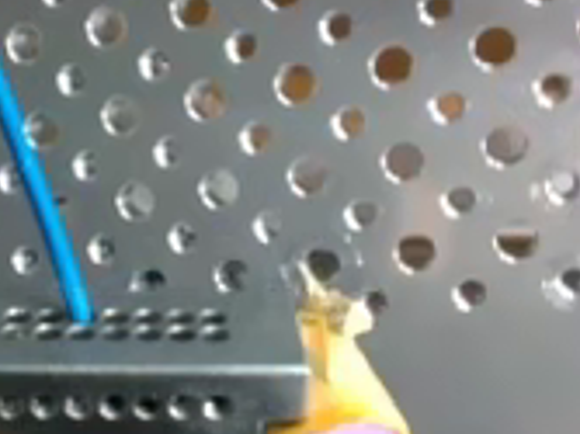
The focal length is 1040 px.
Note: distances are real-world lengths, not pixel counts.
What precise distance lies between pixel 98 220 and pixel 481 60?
0.091 m

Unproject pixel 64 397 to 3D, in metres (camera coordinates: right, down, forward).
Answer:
(-0.024, 0.019, 0.108)

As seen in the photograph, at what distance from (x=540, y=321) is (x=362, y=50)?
7.4 cm

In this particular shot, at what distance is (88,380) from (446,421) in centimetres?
16.2

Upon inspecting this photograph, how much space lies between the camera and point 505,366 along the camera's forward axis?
251mm

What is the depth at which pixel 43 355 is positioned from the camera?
10.9cm

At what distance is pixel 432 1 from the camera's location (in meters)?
0.235

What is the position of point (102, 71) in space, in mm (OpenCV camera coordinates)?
(-43, -34, 239)

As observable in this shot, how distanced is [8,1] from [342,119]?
0.268 ft

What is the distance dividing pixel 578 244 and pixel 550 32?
0.153 ft

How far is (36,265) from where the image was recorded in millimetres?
249

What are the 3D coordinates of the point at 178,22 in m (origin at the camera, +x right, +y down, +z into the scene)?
(-0.025, -0.044, 0.237)

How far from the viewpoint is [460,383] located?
254mm

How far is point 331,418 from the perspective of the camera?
115 millimetres

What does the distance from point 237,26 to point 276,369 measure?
0.452 feet

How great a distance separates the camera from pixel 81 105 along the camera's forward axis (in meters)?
0.241

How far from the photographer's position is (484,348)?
0.825 feet

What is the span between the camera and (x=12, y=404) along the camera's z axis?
108 millimetres
